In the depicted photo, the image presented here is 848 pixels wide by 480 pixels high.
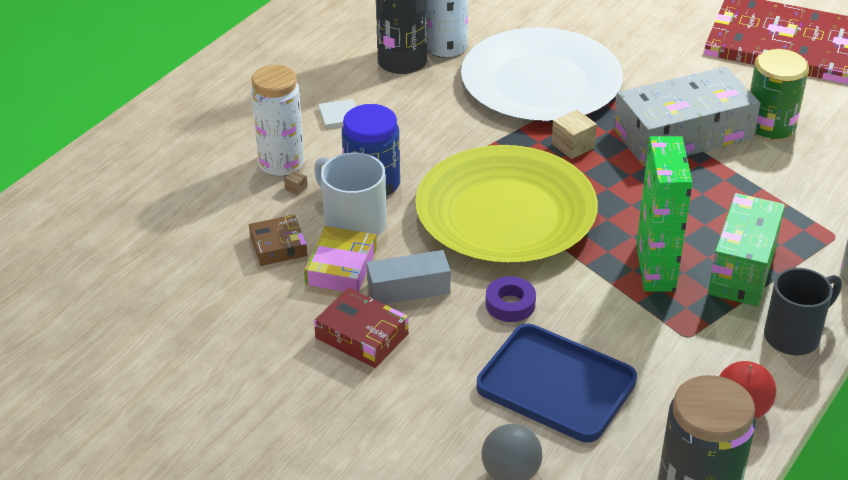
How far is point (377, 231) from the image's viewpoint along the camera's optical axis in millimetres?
1871

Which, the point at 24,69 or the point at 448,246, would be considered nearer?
the point at 448,246

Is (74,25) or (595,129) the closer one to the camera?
(595,129)

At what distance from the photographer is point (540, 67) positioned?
7.071 feet

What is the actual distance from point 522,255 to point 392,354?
228 mm

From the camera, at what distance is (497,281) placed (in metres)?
1.782

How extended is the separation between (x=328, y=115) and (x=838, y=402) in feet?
3.800

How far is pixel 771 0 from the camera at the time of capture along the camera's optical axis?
2302 millimetres

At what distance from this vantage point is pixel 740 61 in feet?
7.123

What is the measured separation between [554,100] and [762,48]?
13.45 inches

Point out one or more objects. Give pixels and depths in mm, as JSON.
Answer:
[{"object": "mug", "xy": [353, 204], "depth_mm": 1824}]

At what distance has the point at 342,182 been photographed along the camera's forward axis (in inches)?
74.67

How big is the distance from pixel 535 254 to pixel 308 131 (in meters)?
0.422

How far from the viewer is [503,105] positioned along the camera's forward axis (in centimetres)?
206.9

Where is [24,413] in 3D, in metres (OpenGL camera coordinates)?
(-0.462, -0.201, -1.648)

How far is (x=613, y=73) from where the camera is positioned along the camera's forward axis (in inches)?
83.55

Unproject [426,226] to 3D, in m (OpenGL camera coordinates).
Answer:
(0.003, 0.018, -1.851)

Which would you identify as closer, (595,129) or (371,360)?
(371,360)
